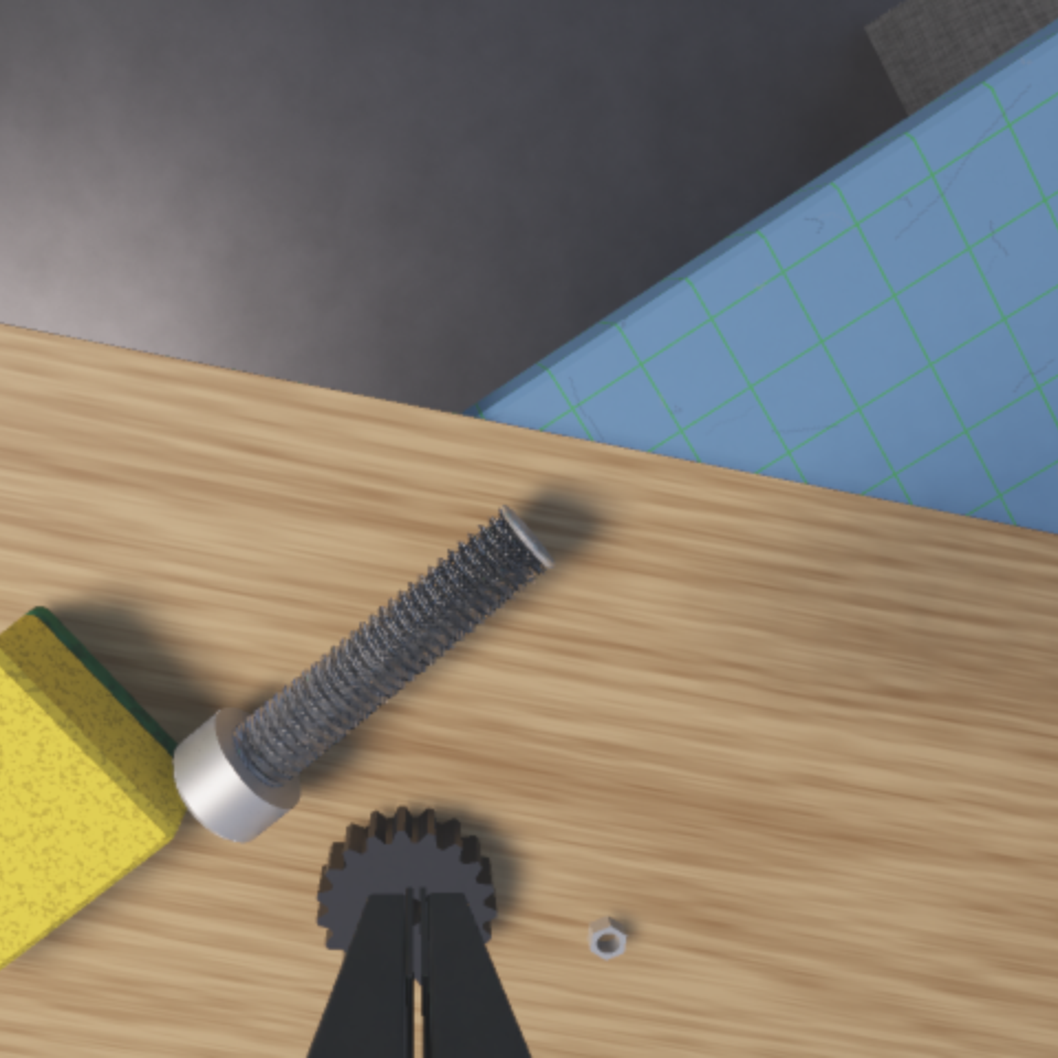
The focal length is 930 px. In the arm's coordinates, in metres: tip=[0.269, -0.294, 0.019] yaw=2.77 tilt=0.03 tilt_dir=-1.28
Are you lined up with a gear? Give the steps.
Gear: at (397, 867)
Spot straight below the gripper: (421, 660)
Gap right in the image: about -0.007 m
Gap up in the image: about -0.054 m
Image right, in the arm's axes = (cos(yaw), sin(yaw)) = (cos(2.77), sin(2.77)) = (-0.932, 0.363)
Image up, in the arm's axes = (-sin(yaw), cos(yaw)) = (-0.363, -0.932)
Move = gap right * image right + gap up * image up = -0.007 * (-0.932, 0.363) + (-0.054) * (-0.363, -0.932) = (0.026, 0.048) m
New position = tip + move = (0.269, -0.294) + (0.026, 0.048) = (0.295, -0.246) m
Length of the move = sqrt(0.026^2 + 0.048^2) = 0.055 m
Lined up (within 0.02 m)? 0.055 >= 0.02, so no
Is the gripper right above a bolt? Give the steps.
Bolt: at (349, 682)
Spot straight below the gripper: (421, 660)
Gap right in the image: about -0.018 m
Gap up in the image: about 0.004 m
Image right, in the arm's axes = (cos(yaw), sin(yaw)) = (cos(2.77), sin(2.77)) = (-0.932, 0.363)
Image up, in the arm's axes = (-sin(yaw), cos(yaw)) = (-0.363, -0.932)
Move = gap right * image right + gap up * image up = -0.018 * (-0.932, 0.363) + 0.004 * (-0.363, -0.932) = (0.015, -0.010) m
New position = tip + move = (0.269, -0.294) + (0.015, -0.010) = (0.284, -0.304) m
Length of the move = sqrt(0.015^2 + (-0.010)^2) = 0.018 m
Lined up (within 0.02 m)? 0.018 < 0.02, so yes
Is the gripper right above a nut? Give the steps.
Nut: at (607, 946)
Spot straight below the gripper: (421, 660)
Gap right in the image: about 0.052 m
Gap up in the image: about -0.088 m
Image right, in the arm's axes = (cos(yaw), sin(yaw)) = (cos(2.77), sin(2.77)) = (-0.932, 0.363)
Image up, in the arm's axes = (-sin(yaw), cos(yaw)) = (-0.363, -0.932)
Move = gap right * image right + gap up * image up = 0.052 * (-0.932, 0.363) + (-0.088) * (-0.363, -0.932) = (-0.017, 0.101) m
New position = tip + move = (0.269, -0.294) + (-0.017, 0.101) = (0.252, -0.193) m
Length of the move = sqrt((-0.017)^2 + 0.101^2) = 0.102 m
Lined up (within 0.02 m)? 0.102 >= 0.02, so no
